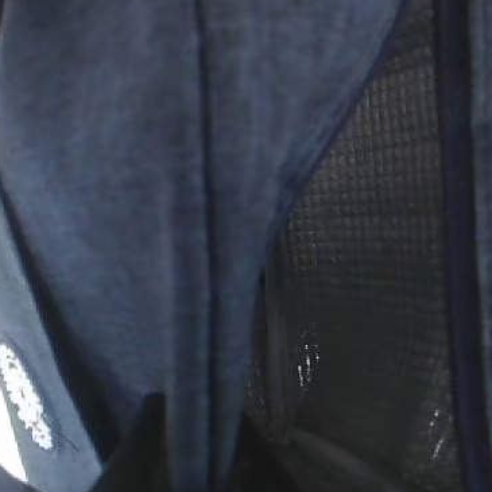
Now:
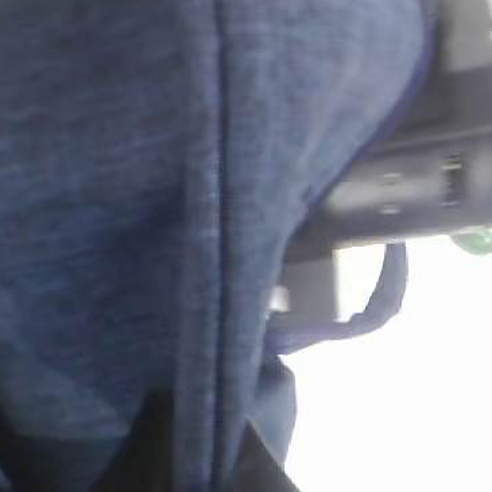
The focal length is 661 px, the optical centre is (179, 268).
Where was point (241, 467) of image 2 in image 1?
on the gripper
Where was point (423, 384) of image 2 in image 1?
out of view
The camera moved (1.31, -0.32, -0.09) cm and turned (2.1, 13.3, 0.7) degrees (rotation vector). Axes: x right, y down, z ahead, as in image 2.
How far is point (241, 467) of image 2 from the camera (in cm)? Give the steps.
Same point in image 1: it moves with the camera, so can't triangulate
Depth ≈ 9.1 cm
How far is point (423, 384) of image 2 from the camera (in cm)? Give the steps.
Same point in image 1: out of view, so can't triangulate
Depth ≈ 38.6 cm
